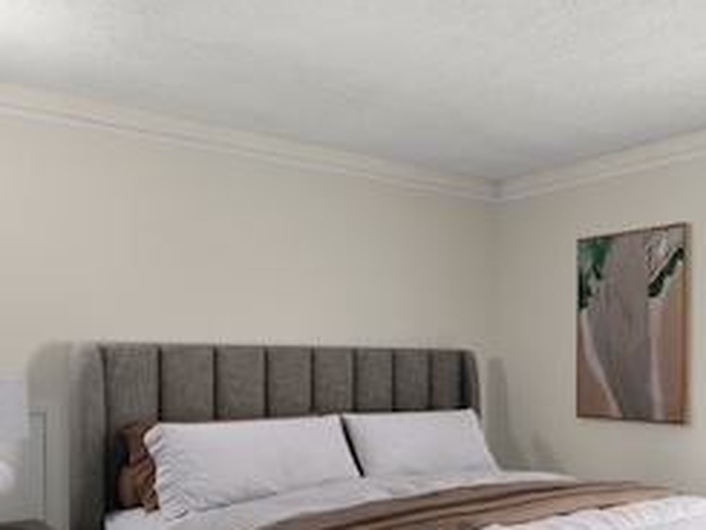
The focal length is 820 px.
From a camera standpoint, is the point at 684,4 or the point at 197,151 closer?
the point at 684,4

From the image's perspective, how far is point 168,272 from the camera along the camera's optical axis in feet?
14.3

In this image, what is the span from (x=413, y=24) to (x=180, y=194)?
5.93 ft

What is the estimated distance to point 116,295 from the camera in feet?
13.9

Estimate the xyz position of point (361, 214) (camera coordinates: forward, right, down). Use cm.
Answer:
(492, 9, -27)

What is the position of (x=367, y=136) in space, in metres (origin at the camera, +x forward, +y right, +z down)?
(4.56, 0.12, -0.65)

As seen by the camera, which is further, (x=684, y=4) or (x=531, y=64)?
(x=531, y=64)

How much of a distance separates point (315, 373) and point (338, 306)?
0.43m

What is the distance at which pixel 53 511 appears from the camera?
13.2 ft

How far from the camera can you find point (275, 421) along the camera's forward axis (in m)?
4.00

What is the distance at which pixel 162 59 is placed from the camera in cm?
366

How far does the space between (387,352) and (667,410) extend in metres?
1.62

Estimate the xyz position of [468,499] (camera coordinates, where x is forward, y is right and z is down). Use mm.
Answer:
(3113, 444, 913)

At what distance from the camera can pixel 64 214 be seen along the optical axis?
419cm

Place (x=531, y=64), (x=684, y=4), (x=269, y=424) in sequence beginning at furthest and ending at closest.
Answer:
(x=269, y=424)
(x=531, y=64)
(x=684, y=4)

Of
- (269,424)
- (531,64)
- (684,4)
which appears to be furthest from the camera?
(269,424)

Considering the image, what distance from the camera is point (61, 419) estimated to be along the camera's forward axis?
4096 millimetres

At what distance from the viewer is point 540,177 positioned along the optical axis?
501cm

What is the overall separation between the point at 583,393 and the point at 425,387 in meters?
0.93

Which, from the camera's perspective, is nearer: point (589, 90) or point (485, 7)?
point (485, 7)

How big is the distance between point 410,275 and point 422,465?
4.30 feet

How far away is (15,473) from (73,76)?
1693 millimetres

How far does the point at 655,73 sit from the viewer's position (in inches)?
128
